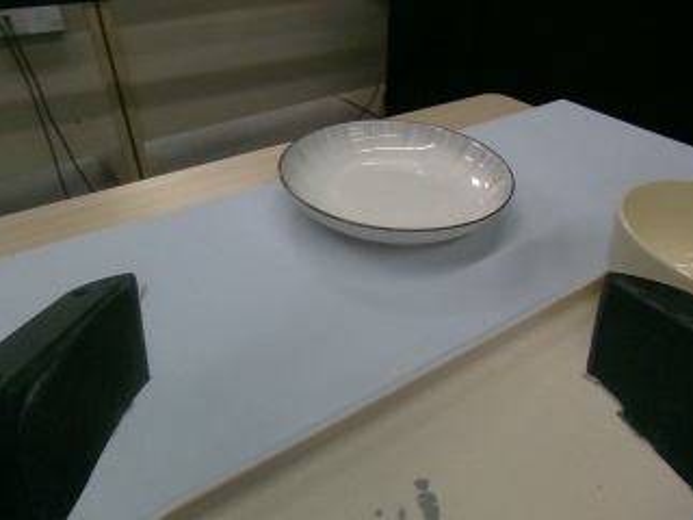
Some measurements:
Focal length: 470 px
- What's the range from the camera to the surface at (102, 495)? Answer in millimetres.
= 191
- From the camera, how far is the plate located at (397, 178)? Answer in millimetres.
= 405
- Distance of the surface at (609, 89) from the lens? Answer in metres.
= 0.936
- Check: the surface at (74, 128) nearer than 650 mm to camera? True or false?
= false
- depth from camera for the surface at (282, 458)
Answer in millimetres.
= 199
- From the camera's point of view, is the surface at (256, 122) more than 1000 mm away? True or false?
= true
